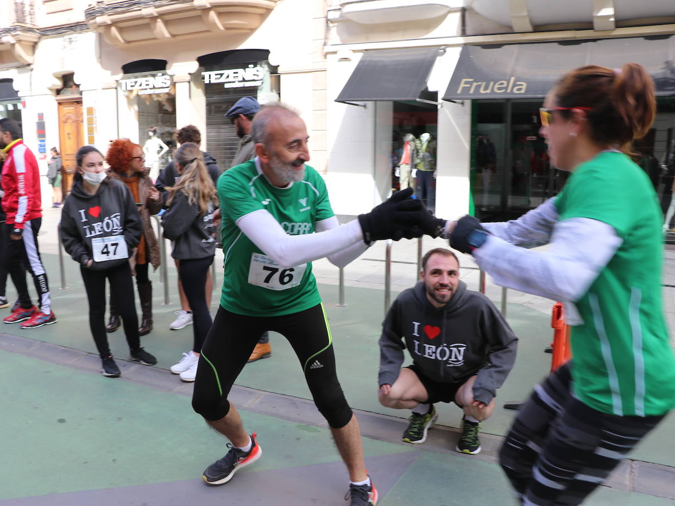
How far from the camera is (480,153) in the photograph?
12.7 metres

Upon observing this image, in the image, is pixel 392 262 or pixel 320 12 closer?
pixel 392 262

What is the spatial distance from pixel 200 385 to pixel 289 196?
3.11ft

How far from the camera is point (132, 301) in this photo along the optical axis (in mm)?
4659

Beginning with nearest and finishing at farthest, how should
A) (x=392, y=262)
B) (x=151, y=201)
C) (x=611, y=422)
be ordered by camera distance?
(x=611, y=422) → (x=151, y=201) → (x=392, y=262)

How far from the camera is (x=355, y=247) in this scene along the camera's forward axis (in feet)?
8.21

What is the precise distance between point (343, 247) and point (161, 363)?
126 inches

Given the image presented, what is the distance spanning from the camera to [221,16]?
13543 millimetres

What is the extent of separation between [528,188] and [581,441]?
40.3ft

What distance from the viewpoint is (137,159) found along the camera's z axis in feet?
17.5

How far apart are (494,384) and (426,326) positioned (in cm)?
47

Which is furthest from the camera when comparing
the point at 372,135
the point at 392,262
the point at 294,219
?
the point at 372,135

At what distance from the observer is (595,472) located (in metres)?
1.77

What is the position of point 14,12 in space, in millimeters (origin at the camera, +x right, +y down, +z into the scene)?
(-9480, -7061, 17920)

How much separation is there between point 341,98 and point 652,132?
5.81 m

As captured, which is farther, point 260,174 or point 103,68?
point 103,68

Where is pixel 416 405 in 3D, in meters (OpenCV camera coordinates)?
(0.44, 0.85, 3.38)

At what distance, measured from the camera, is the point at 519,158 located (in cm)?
1333

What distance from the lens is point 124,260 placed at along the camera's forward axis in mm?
4569

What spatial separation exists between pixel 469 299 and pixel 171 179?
2.99 m

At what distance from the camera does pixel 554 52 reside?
1058 cm

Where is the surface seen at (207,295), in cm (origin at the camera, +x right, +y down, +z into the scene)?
(-115, 38, 537)

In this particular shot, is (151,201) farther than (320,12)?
No
